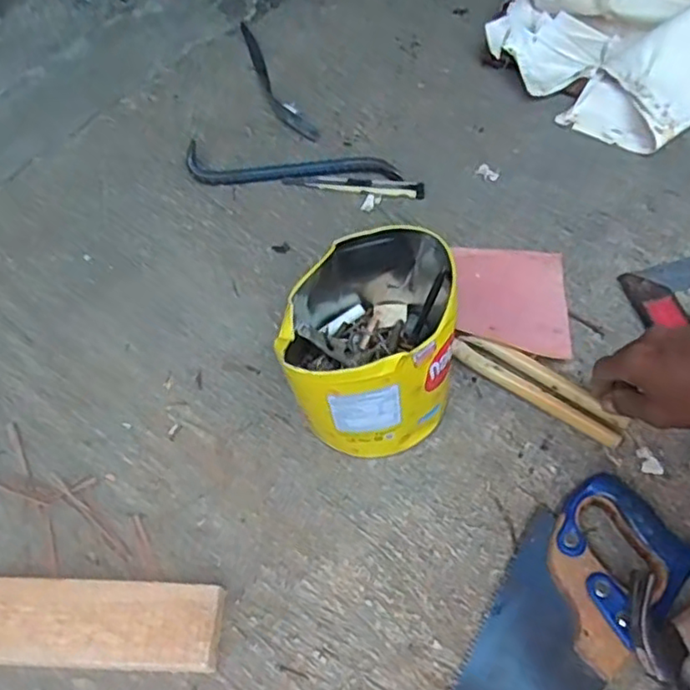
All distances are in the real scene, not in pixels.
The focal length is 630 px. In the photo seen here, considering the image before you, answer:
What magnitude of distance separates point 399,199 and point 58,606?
54.6 cm

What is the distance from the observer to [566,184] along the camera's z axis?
763 millimetres

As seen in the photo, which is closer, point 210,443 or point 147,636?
point 147,636

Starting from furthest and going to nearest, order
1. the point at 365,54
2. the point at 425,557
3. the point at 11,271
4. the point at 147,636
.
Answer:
the point at 365,54, the point at 11,271, the point at 425,557, the point at 147,636

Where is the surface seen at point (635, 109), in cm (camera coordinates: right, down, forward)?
(36.3, -29.5, 79.1)

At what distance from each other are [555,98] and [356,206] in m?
0.31

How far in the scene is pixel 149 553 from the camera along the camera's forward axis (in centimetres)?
56.0

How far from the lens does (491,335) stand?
635mm

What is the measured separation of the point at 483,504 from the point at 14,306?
0.54m

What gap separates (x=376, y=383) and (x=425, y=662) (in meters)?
0.23

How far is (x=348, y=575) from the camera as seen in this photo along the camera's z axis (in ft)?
1.78

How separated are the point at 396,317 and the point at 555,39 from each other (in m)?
0.51

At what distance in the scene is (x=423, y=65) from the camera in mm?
881

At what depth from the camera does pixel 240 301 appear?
0.69 meters

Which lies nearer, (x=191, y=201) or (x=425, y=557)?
(x=425, y=557)

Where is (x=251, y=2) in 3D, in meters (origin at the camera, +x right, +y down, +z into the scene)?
(-0.144, -0.530, 0.981)

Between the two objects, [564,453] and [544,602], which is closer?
[544,602]

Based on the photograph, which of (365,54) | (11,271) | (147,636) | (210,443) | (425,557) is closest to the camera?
(147,636)

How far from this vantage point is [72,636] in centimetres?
49.6

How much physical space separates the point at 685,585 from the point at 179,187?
67.8 centimetres

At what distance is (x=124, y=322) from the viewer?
2.236 ft

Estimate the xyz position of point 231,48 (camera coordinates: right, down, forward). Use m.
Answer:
(-0.163, -0.425, 0.909)

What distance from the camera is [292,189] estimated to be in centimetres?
76.9
